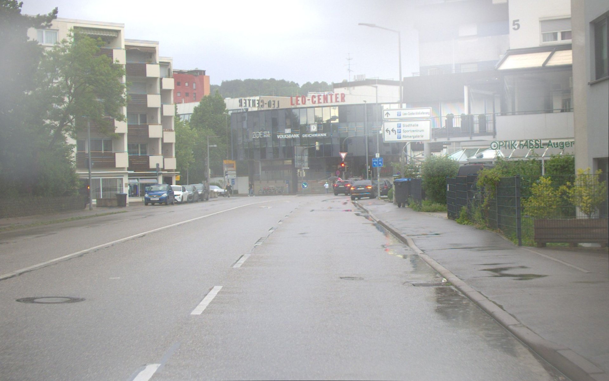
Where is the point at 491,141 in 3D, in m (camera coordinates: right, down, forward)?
(10.65, -2.51, 61.40)

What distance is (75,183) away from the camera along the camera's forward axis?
56434 mm

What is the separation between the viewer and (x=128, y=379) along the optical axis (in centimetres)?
808

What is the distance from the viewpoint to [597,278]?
48.5 feet

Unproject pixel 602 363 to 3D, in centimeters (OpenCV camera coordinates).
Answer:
(220, 128, 797)

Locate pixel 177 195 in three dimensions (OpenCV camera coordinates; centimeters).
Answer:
(-900, 62, 7798)

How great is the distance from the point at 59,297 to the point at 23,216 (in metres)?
34.8

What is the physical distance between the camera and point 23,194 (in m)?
48.0

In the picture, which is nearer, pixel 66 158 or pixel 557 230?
pixel 557 230

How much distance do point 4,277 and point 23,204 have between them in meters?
32.6

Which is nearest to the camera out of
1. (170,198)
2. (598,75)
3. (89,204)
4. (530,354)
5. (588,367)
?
(588,367)

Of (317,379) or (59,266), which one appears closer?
(317,379)

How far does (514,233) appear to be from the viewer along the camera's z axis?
23.0 metres

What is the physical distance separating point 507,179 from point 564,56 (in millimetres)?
30941

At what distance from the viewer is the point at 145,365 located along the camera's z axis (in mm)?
8566

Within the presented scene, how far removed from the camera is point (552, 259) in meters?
17.8

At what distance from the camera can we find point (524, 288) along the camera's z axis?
1354 cm

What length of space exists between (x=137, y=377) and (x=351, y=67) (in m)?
42.8

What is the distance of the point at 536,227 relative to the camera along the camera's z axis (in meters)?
22.9

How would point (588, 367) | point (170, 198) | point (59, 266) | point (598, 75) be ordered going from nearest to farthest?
point (588, 367)
point (59, 266)
point (598, 75)
point (170, 198)

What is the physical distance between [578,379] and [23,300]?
7499mm

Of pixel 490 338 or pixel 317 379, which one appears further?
pixel 490 338

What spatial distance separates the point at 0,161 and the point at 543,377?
37.9 meters
